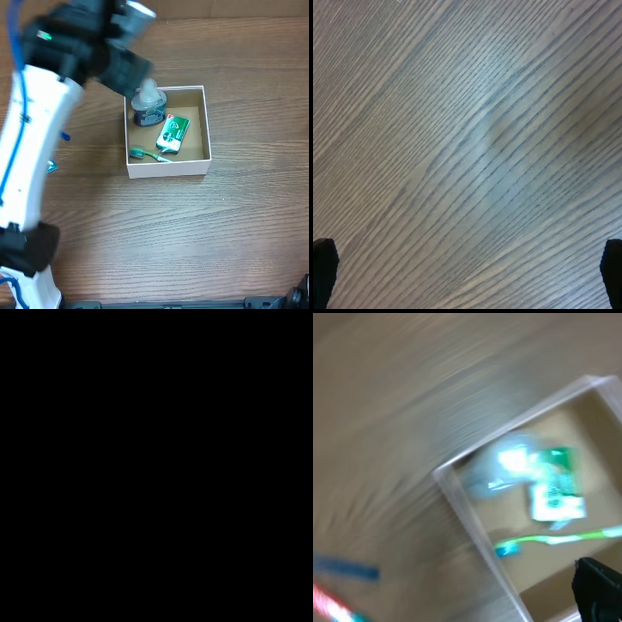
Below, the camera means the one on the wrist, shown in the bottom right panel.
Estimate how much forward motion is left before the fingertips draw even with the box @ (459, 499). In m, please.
Close to 0.258 metres.
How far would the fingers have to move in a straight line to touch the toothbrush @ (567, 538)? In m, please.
I'd put it at 0.321 metres.
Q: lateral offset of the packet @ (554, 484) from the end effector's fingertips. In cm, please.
14.9 centimetres to the right or so.
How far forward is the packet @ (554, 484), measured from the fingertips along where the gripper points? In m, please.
Estimated 0.244 metres.
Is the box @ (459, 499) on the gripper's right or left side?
Confirmed: right.
